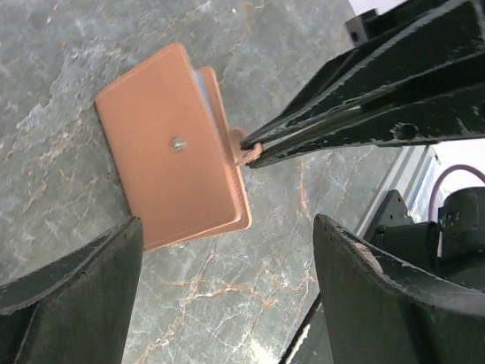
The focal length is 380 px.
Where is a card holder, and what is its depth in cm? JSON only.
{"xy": [180, 158], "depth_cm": 21.7}
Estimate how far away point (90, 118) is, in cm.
24.6
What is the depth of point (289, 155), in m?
0.197
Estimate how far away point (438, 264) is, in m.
0.368
